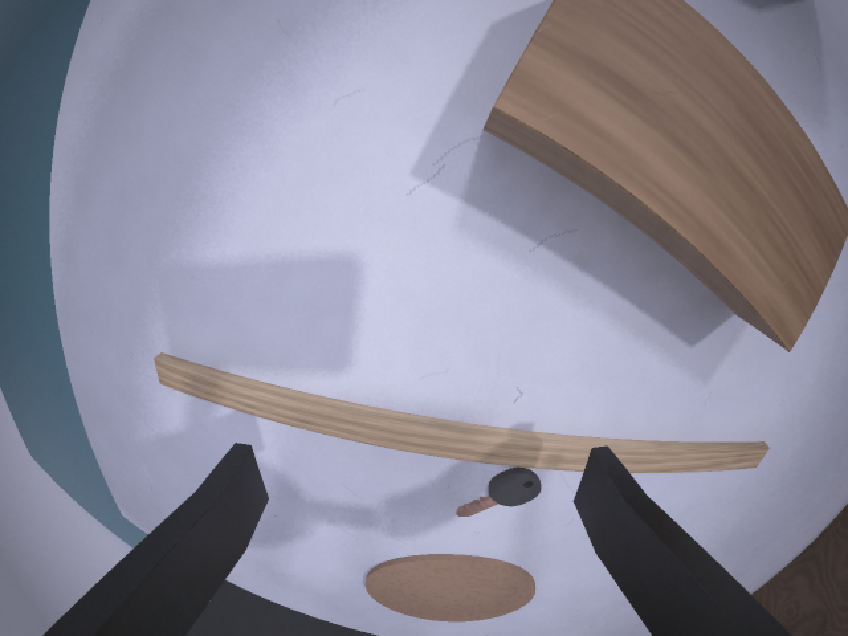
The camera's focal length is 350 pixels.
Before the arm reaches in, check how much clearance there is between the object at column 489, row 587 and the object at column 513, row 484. about 3.9cm
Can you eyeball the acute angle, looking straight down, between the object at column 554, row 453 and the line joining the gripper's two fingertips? about 7°
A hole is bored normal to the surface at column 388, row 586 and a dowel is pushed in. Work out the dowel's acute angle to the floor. about 90°
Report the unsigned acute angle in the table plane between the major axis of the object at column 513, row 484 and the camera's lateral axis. about 41°
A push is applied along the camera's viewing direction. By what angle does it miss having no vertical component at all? about 67°
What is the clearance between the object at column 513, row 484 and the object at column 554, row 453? about 0.5cm
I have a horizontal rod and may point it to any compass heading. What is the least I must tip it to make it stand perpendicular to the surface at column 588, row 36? about 90°
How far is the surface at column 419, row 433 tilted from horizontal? about 0°
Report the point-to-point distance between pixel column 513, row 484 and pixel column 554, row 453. about 2.2cm
